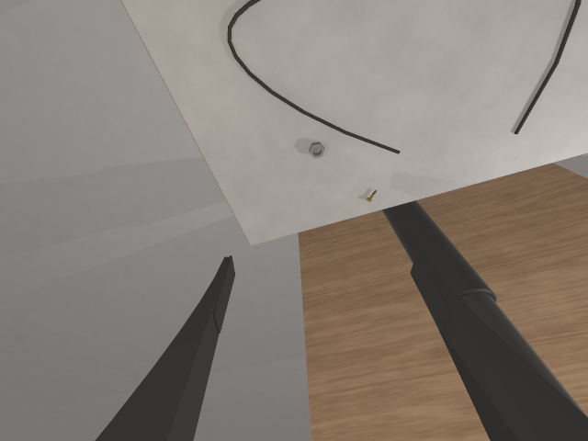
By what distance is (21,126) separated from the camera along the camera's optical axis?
3.487ft

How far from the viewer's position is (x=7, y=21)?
2.898ft

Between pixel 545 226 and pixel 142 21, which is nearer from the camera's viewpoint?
pixel 142 21

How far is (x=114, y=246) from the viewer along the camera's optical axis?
4.591 ft

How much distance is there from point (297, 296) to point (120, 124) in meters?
1.240

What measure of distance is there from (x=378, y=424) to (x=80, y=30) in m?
1.377

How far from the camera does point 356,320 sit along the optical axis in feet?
2.054

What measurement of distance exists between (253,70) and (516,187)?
0.897 meters

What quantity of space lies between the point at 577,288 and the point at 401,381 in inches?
15.61

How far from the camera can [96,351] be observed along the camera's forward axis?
6.238 ft

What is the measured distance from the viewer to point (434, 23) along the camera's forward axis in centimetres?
26.0

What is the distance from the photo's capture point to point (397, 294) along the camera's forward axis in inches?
25.49

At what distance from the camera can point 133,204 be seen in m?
1.266

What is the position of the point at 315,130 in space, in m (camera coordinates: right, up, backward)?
(0.025, 0.105, -0.312)

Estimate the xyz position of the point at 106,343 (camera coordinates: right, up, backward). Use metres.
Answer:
(-1.292, -0.843, -1.851)

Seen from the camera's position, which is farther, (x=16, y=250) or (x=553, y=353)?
(x=16, y=250)

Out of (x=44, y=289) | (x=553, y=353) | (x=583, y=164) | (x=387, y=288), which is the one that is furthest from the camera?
(x=44, y=289)
